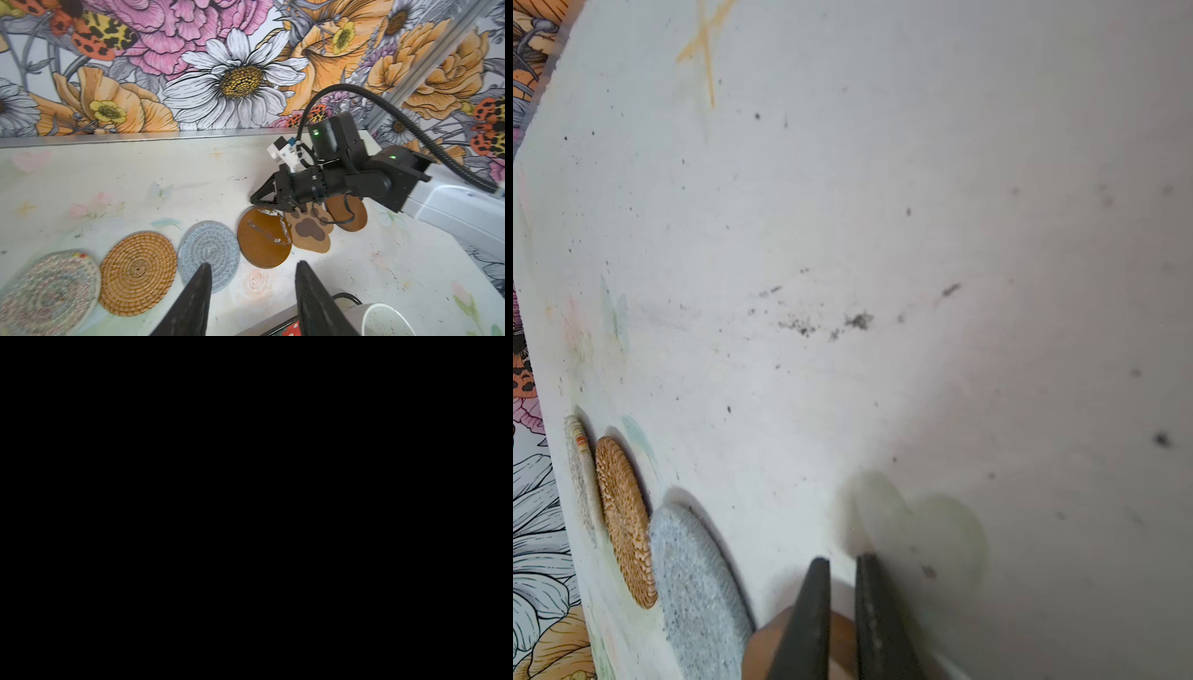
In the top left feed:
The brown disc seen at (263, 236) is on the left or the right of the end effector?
right
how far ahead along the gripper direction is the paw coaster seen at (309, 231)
around 24.3 centimetres
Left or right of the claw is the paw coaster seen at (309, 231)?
right
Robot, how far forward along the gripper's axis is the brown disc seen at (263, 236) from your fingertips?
around 21.0 centimetres
